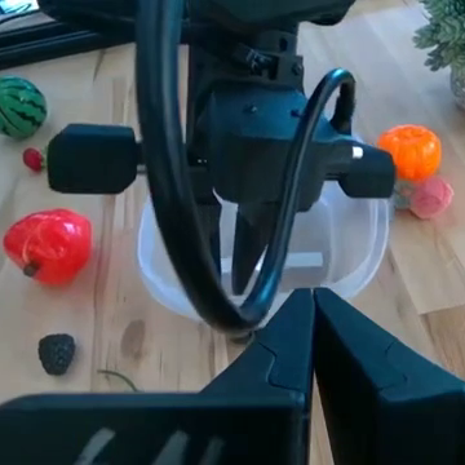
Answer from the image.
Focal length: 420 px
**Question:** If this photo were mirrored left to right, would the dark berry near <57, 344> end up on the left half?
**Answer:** No.

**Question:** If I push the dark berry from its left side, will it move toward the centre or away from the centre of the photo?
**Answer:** Toward the centre.

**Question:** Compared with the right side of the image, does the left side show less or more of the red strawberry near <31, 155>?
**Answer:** More.

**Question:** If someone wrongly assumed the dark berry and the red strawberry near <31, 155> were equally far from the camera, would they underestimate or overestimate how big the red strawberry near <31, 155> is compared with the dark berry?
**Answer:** Underestimate.

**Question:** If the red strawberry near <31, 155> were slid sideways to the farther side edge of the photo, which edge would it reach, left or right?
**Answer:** Right.

